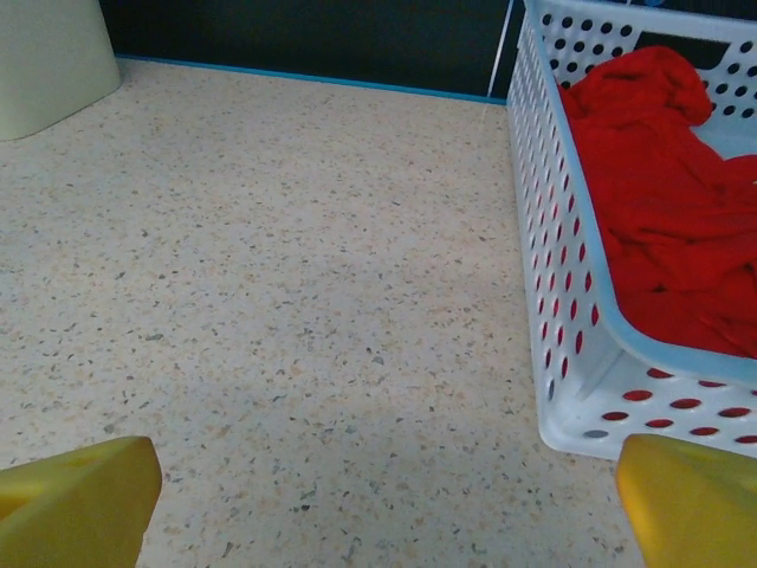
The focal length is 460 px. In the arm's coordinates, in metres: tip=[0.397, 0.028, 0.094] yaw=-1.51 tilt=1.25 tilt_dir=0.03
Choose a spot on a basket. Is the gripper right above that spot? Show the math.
Basket: pixel (555, 297)
Spot straight below the gripper: below the image
Error right in the image ≈ 0.070 m
Error up in the image ≈ 0.086 m
Image right, in the arm's axes = (cos(yaw), sin(yaw)) = (cos(-1.51), sin(-1.51)) = (0.061, -0.998)
Image up, in the arm's axes = (-sin(yaw), cos(yaw)) = (0.998, 0.061)
Move = error right × image right + error up × image up = 0.070 × (0.061, -0.998) + 0.086 × (0.998, 0.061) = (0.090, -0.065) m
Target = tip + move = (0.397, 0.028) + (0.090, -0.065) = (0.487, -0.037) m
Distance to move = √(0.090² + (-0.065)²) = 0.111 m
Lined up (within 0.02 m)? 0.111 ≥ 0.02, so no
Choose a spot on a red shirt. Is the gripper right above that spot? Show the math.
Red shirt: pixel (662, 226)
Spot straight below the gripper: below the image
Error right in the image ≈ 0.143 m
Error up in the image ≈ 0.145 m
Image right, in the arm's axes = (cos(yaw), sin(yaw)) = (cos(-1.51), sin(-1.51)) = (0.061, -0.998)
Image up, in the arm's axes = (-sin(yaw), cos(yaw)) = (0.998, 0.061)
Move = error right × image right + error up × image up = 0.143 × (0.061, -0.998) + 0.145 × (0.998, 0.061) = (0.153, -0.134) m
Target = tip + move = (0.397, 0.028) + (0.153, -0.134) = (0.550, -0.106) m
Distance to move = √(0.153² + (-0.134)²) = 0.203 m
Lined up (within 0.02 m)? 0.203 ≥ 0.02, so no
